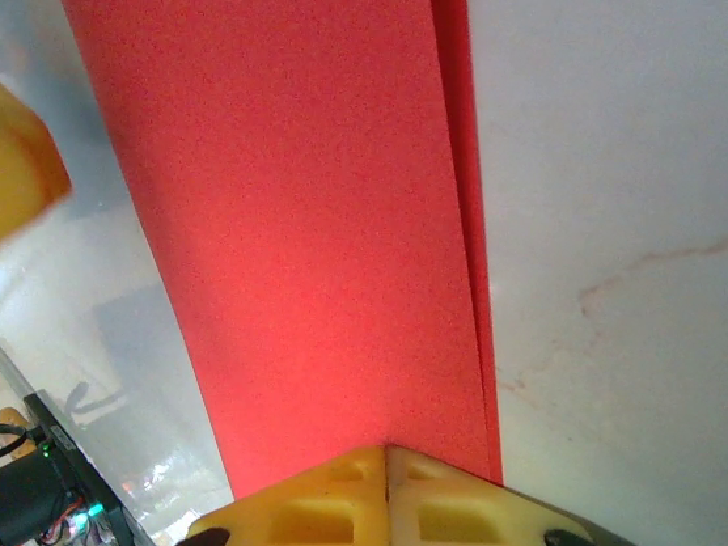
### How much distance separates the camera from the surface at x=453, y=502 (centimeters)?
7.0 centimeters

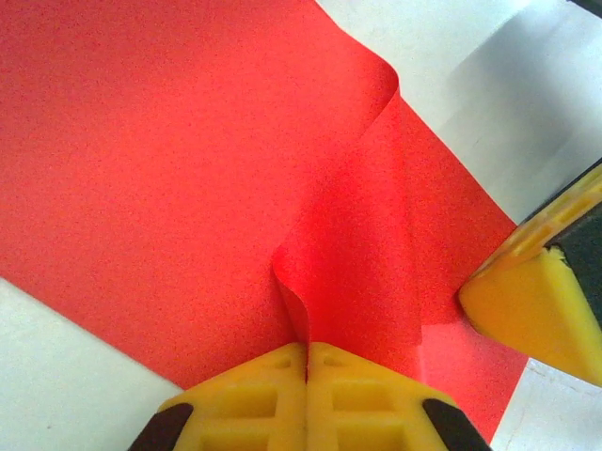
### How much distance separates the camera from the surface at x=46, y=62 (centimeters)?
7.8 centimeters

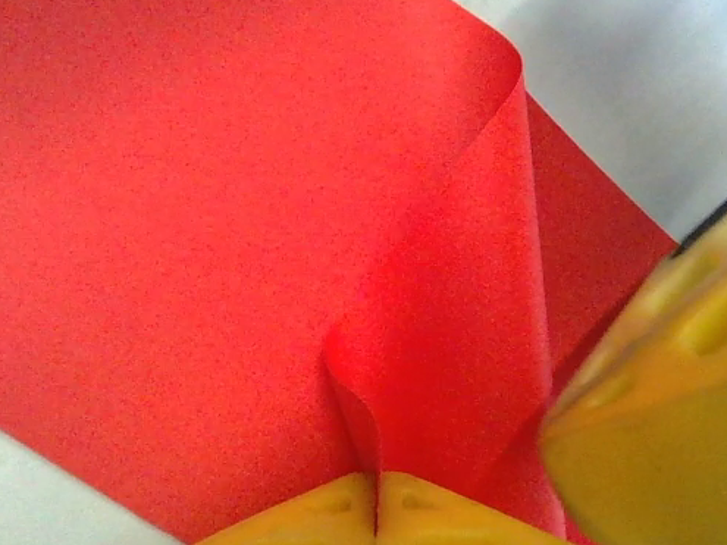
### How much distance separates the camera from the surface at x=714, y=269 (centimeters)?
7.7 centimeters

